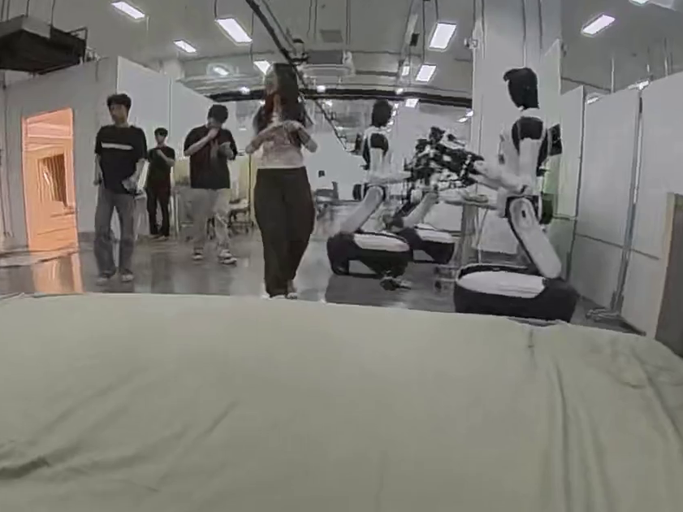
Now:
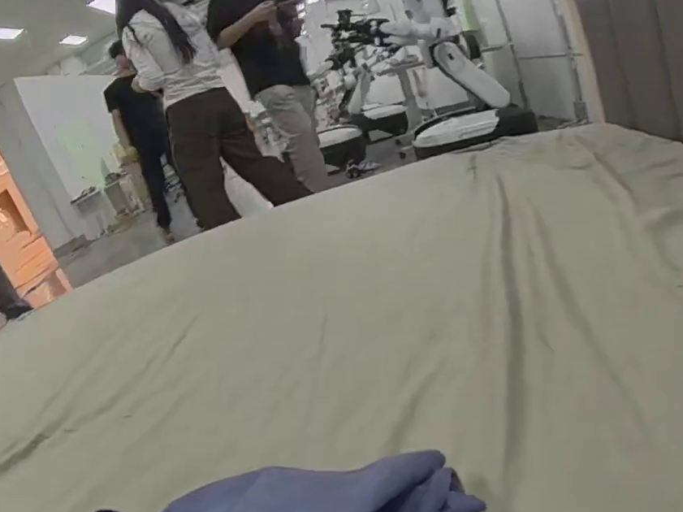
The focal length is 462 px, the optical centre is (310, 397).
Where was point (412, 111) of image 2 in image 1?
[461, 246]
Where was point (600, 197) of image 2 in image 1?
[649, 426]
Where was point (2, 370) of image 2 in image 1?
[6, 349]
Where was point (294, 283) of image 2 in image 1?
[350, 408]
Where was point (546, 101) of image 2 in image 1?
[588, 281]
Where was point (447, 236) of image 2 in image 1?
[508, 418]
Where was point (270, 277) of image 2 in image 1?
[323, 388]
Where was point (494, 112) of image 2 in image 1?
[541, 279]
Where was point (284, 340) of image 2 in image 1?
[339, 476]
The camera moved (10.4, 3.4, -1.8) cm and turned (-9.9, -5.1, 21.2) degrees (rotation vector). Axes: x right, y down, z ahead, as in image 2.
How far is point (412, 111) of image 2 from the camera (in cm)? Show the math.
In image 1: (461, 246)
Lens distortion: too large to triangulate
Estimated depth ≈ 413.1 cm
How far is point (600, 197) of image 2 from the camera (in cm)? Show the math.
In image 1: (649, 426)
Lens distortion: too large to triangulate
Estimated depth ≈ 48.9 cm
